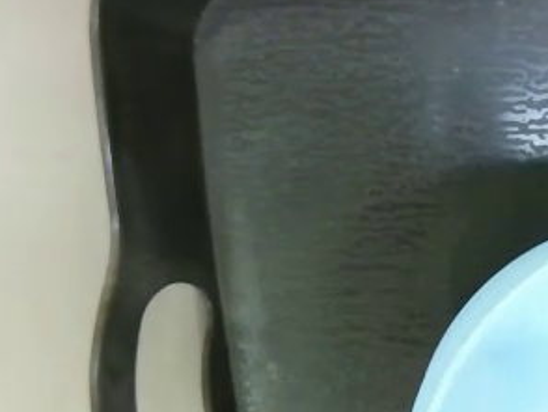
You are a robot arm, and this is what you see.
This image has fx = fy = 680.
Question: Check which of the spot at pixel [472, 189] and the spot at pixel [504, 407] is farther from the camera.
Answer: The spot at pixel [472, 189] is further.

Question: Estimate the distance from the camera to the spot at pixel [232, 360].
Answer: Approximately 19.8 cm.

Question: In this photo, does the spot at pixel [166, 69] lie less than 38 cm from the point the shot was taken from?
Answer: yes

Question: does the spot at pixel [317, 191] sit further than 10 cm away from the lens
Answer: yes

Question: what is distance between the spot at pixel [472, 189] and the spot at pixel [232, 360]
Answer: 8.6 cm or so.

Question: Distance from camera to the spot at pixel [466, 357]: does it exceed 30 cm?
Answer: no

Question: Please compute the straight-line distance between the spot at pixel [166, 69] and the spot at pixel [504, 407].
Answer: It's about 12.1 cm.

